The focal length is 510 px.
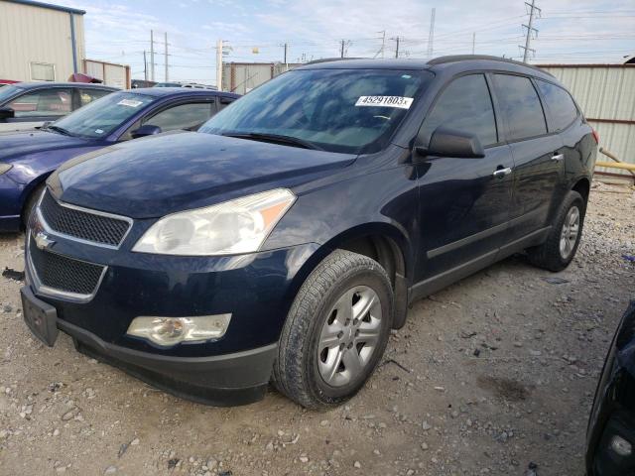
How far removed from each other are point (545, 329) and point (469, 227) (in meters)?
0.97

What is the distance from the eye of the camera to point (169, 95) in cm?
550

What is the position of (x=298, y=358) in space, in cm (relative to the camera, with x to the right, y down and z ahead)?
(-8, 51, 216)

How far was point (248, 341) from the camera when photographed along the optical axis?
205cm

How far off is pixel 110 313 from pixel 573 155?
3901mm

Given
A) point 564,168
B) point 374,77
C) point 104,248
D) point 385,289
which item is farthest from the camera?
point 564,168

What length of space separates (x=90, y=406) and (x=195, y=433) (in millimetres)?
574

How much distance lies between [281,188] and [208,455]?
3.86 feet

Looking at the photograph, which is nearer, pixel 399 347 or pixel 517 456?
pixel 517 456

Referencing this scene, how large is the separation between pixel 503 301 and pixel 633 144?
11.2m

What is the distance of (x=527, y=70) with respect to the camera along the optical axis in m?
4.07

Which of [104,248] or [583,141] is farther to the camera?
[583,141]

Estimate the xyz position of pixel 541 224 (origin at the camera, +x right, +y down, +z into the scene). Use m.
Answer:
(1.81, -0.11, 4.14)

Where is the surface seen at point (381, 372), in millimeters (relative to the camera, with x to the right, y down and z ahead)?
(358, 753, 2867)

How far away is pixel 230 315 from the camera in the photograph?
1.99 metres

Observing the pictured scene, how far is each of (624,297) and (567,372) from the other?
159 cm

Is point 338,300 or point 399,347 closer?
point 338,300

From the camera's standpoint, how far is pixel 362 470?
213 cm

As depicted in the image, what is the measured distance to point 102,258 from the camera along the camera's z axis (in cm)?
202

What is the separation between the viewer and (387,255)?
2.76m

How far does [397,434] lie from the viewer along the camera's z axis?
2.36m

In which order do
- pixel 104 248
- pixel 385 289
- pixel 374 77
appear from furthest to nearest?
pixel 374 77, pixel 385 289, pixel 104 248

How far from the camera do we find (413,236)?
107 inches
